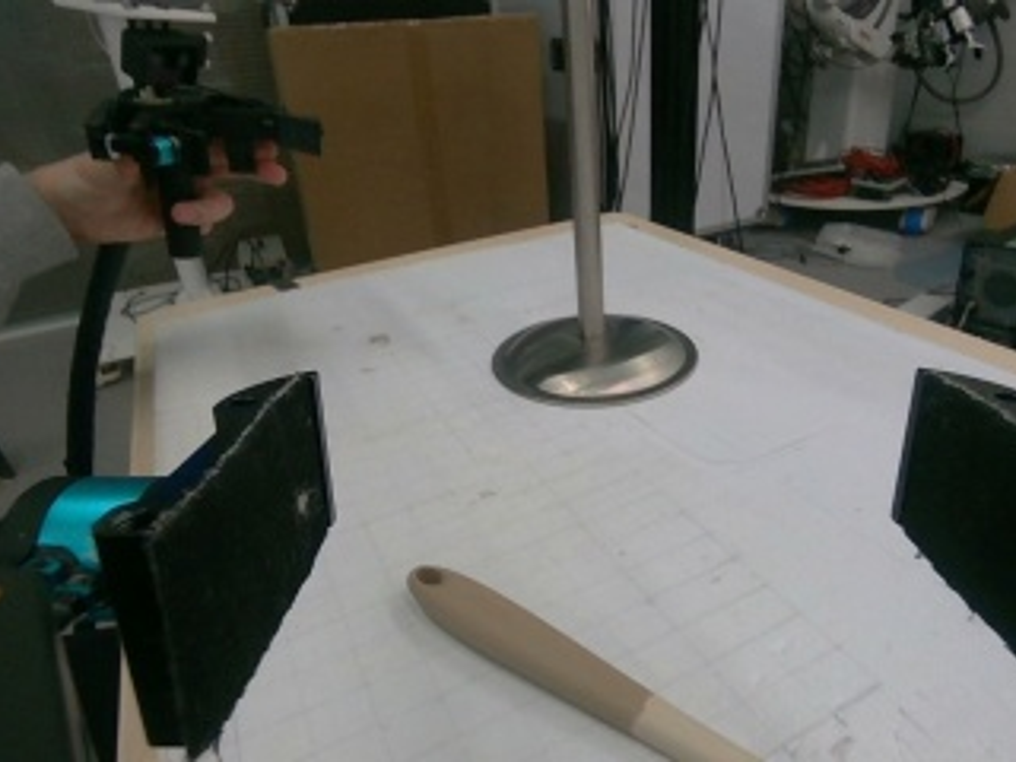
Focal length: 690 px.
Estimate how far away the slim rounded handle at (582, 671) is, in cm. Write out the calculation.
Actual size ≈ 1.8 cm
Edges: (566, 699), (592, 655)
Size in pixels = √((592 - 566)² + (699 - 655)²) = 51 px
Depth = focal length × actual size / size in pixels = 690 × 1.8 / 51 = 24.4 cm
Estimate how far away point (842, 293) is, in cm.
57.3
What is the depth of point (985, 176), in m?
2.960
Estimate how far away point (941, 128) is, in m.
3.319
